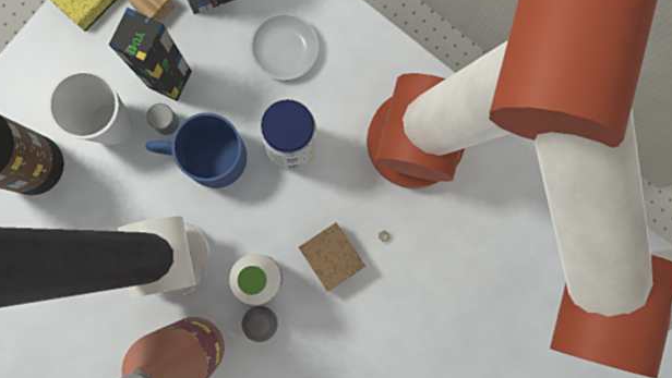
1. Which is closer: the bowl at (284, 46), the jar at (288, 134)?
jar
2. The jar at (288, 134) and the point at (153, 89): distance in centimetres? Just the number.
22.5
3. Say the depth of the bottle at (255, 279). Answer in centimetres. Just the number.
73.7
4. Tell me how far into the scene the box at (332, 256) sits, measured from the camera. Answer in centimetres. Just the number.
84.9
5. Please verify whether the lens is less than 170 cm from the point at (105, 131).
Yes
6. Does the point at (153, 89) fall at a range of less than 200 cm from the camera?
Yes
